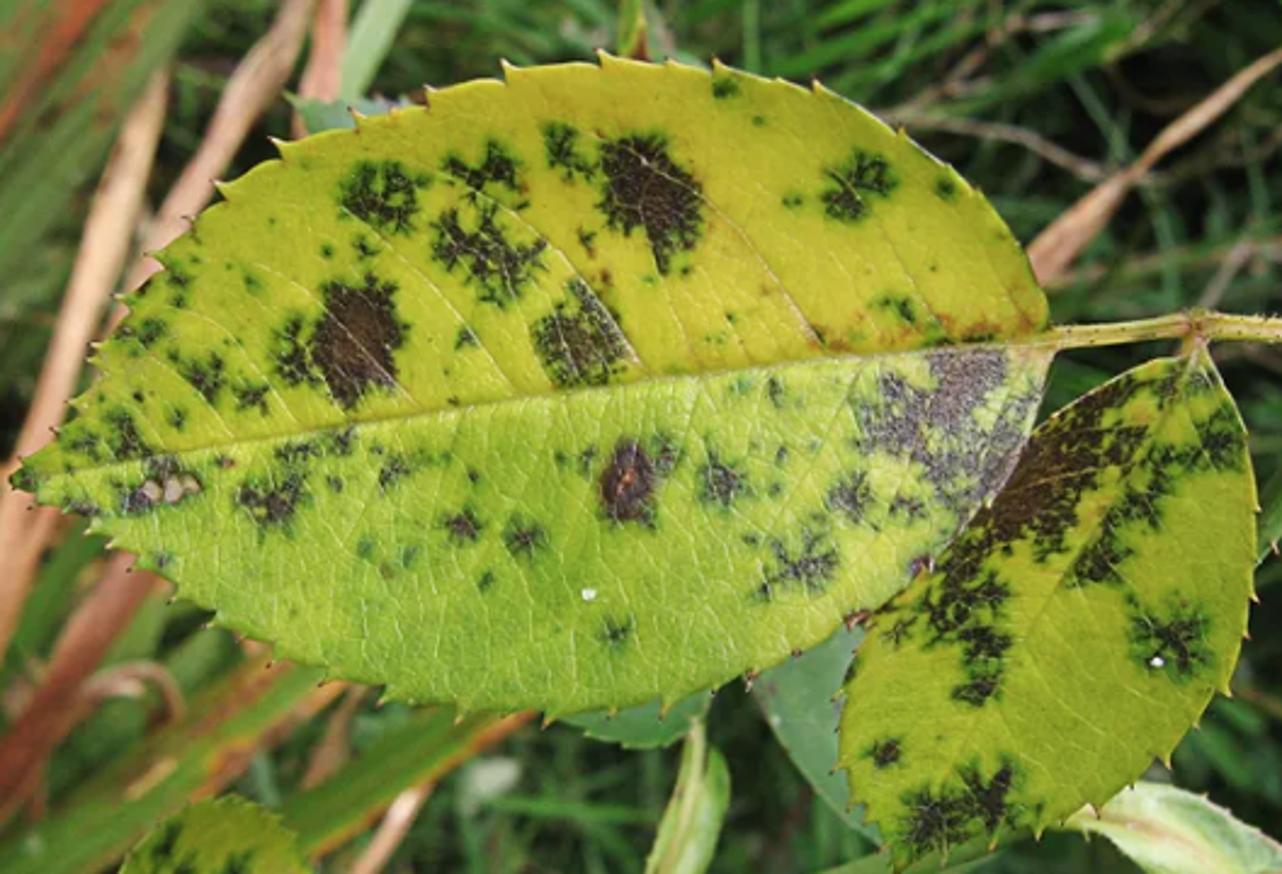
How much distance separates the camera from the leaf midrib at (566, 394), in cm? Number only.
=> 9.9
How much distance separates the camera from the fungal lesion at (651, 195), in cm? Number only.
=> 9.4
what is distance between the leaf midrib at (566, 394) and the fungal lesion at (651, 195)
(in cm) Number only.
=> 1.2
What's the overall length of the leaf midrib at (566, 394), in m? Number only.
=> 0.053
